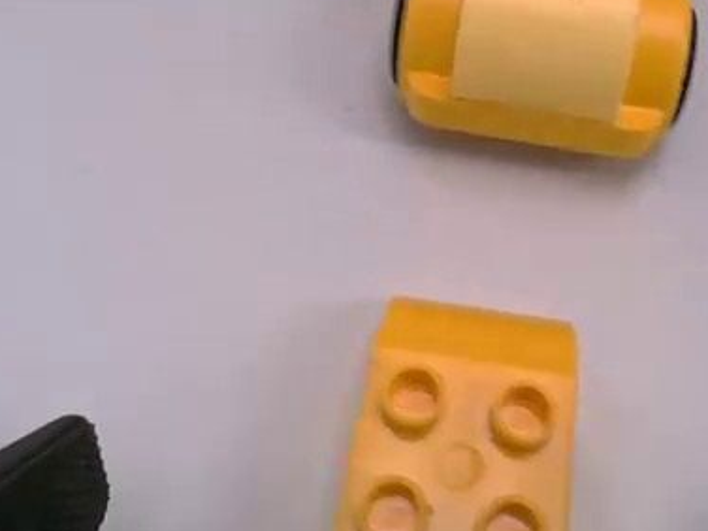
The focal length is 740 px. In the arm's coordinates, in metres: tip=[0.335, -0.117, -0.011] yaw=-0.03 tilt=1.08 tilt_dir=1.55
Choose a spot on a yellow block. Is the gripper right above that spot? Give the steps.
Yellow block: at (452, 509)
Where the gripper would land: (459, 472)
Error right in the picture ≈ -0.001 m
Error up in the picture ≈ -0.005 m
Picture right, in the arm's axes = (cos(yaw), sin(yaw)) = (cos(-0.03), sin(-0.03)) = (1.000, -0.030)
Picture up, in the arm's axes = (-sin(yaw), cos(yaw)) = (0.030, 1.000)
Move = error right · picture right + error up · picture up = -0.001 · (1.000, -0.030) + (-0.005) · (0.030, 1.000) = (-0.001, -0.005) m
Target = tip + move = (0.335, -0.117) + (-0.001, -0.005) = (0.334, -0.122) m
Length of the move = √((-0.001)² + (-0.005)²) = 0.005 m
Lined up (within 0.02 m)? 0.005 < 0.02, so yes
